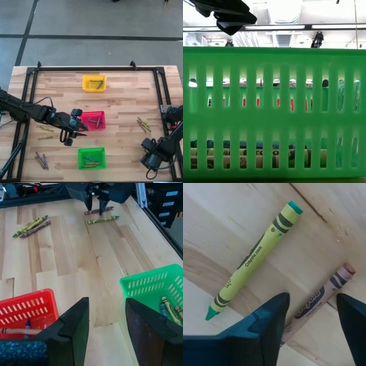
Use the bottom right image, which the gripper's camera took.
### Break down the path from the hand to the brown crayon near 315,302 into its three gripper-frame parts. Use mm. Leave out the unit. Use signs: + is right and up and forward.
[1, -1, 0]

